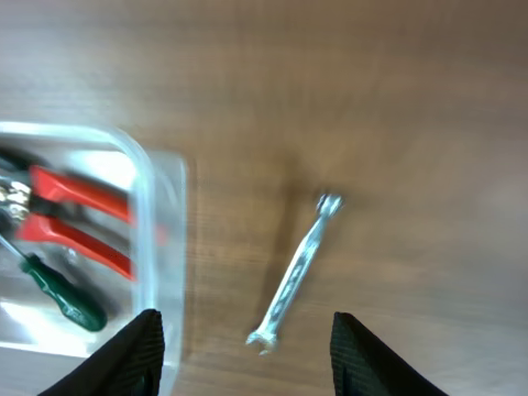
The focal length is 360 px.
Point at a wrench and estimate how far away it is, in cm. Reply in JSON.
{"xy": [329, 207], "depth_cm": 23.6}
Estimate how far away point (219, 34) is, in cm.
23.2
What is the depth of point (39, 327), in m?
0.275
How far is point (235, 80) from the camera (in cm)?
23.4
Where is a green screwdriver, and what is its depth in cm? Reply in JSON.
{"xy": [79, 307], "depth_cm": 25.4}
